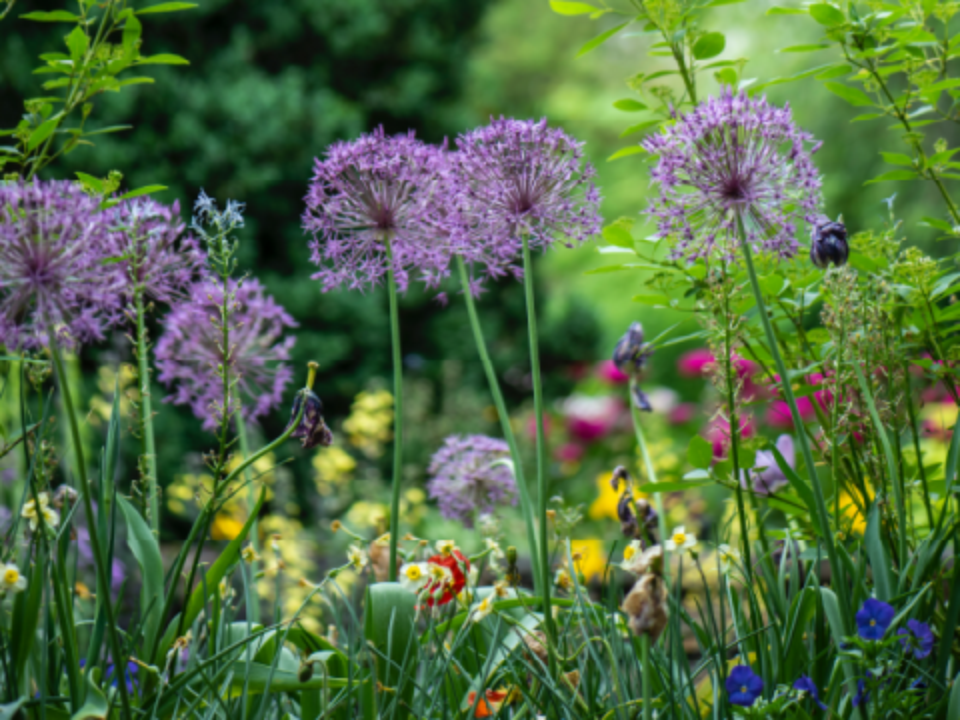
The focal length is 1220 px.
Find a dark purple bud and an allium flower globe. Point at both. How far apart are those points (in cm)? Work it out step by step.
Dark purple bud: at (311, 421), depth ≈ 85.2 cm
Allium flower globe: at (733, 179), depth ≈ 78.3 cm
Gap in the image plane ≈ 32.2 cm
Depth gap = 85.2 − 78.3 = 6.9 cm
Straight-line distance = √(gap in the image plane² + depth gap²) = √(32.2² + 6.9²) = 32.9 cm
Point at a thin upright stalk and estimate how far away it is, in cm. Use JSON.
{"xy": [797, 425], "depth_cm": 74.9}
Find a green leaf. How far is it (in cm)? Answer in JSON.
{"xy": [147, 567], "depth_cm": 80.9}
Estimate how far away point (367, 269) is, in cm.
90.8
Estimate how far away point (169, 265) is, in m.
0.919
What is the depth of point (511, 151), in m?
0.835
